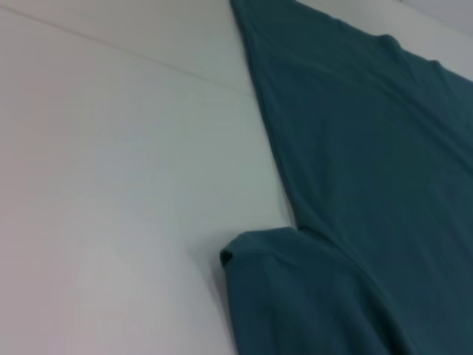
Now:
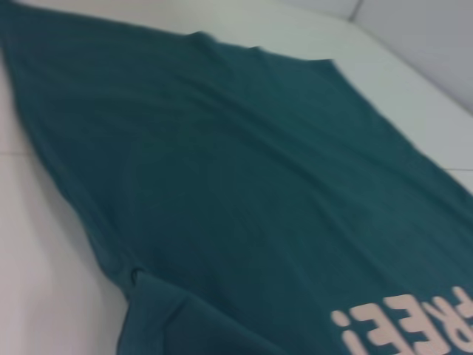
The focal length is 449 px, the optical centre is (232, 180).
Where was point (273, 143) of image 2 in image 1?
[453, 149]
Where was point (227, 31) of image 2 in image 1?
[408, 42]
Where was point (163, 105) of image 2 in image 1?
[357, 89]
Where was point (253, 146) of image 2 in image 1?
[436, 146]
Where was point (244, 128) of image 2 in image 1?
[428, 128]
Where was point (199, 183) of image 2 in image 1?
[390, 162]
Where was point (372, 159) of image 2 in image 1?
out of view
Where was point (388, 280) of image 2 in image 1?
out of view
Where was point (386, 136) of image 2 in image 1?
out of view
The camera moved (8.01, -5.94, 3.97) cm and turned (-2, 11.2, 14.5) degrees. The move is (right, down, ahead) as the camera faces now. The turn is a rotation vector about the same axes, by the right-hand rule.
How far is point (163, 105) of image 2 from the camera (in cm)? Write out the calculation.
In image 1: (357, 89)
Lens distortion: small
Without the rotation = (357, 89) rotated by (2, -11.2, -14.5) degrees = (240, 59)
Shift in x = 240 − 163 = 77 px
Pixels from centre = 240 − 232 = 8 px
Depth = (focal length × move right − pixels from centre × move ahead) / shift = (449 × 8.01 − 8 × 3.97) / 77 = (3596.49 − 31.76) / 77 = 3564.73 / 77 = 46.3 cm
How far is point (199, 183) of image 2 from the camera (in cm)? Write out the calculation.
In image 1: (390, 162)
Lens distortion: small
Without the rotation = (390, 162) rotated by (2, -11.2, -14.5) degrees = (287, 121)
Shift in x = 287 − 199 = 88 px
Pixels from centre = 287 − 232 = 55 px
Depth = (focal length × move right − pixels from centre × move ahead) / shift = (449 × 8.01 − 55 × 3.97) / 88 = (3596.49 − 218.35) / 88 = 3378.14 / 88 = 38.4 cm
